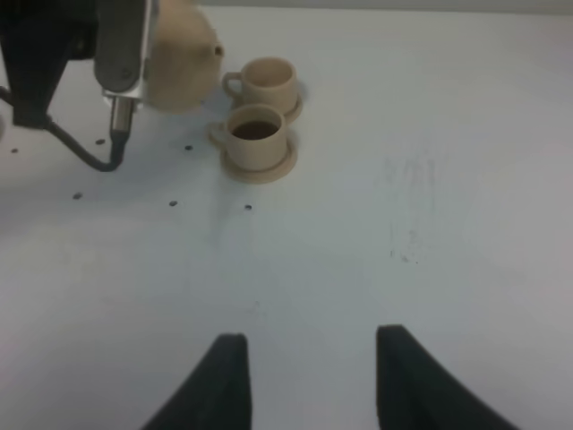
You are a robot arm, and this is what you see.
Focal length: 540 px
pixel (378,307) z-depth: 16.0 inches
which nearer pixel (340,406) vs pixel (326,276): pixel (340,406)
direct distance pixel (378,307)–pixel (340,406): 3.2 inches
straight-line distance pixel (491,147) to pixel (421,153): 2.6 inches
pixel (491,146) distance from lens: 20.3 inches
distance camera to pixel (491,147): 20.3 inches
